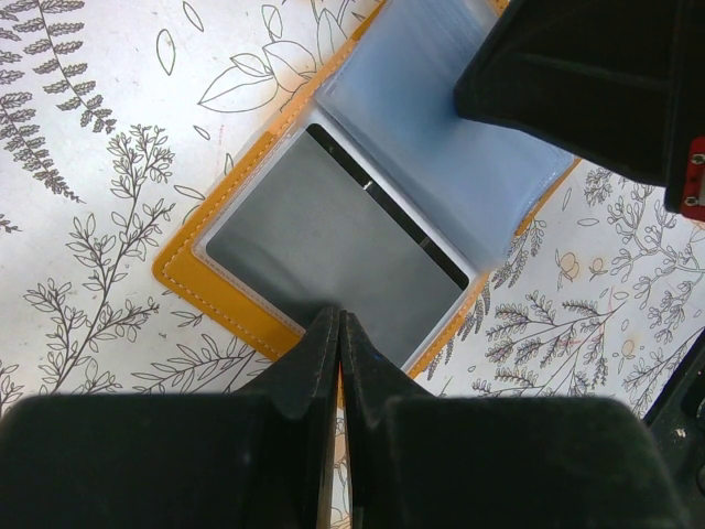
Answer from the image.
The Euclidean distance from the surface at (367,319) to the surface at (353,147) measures 6.1 centimetres.
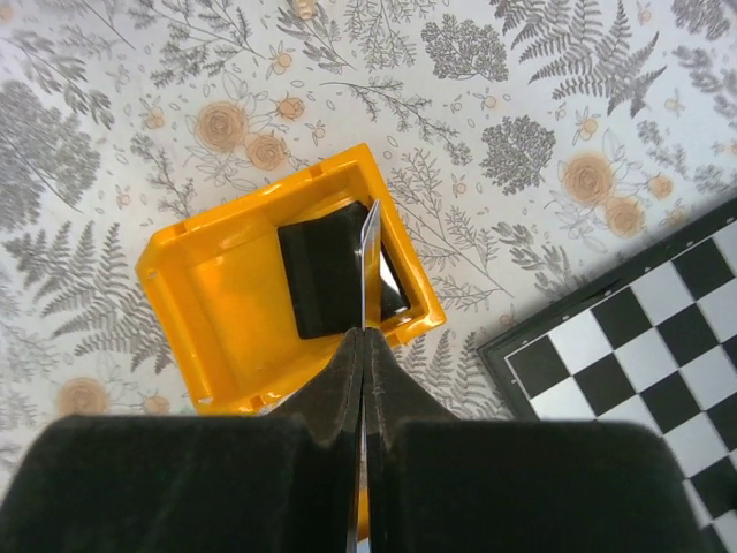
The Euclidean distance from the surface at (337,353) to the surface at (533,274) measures 26.7 centimetres.
